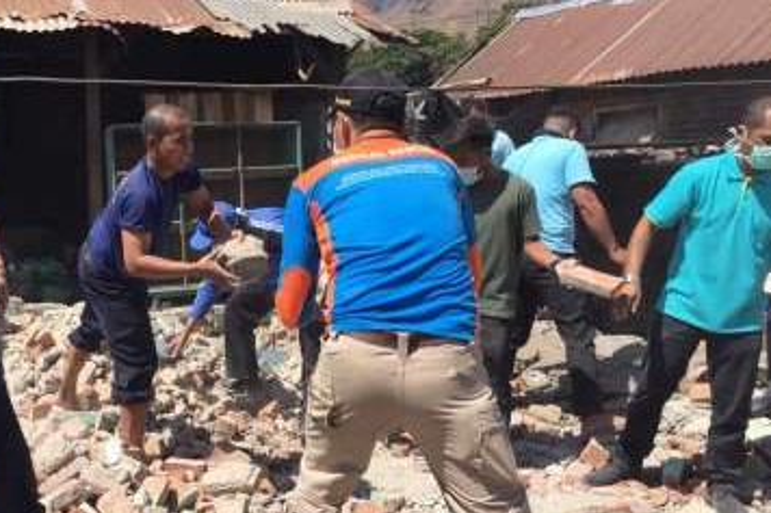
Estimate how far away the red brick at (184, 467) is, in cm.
496.9
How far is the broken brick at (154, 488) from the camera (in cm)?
457.0
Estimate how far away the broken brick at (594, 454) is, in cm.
555.5
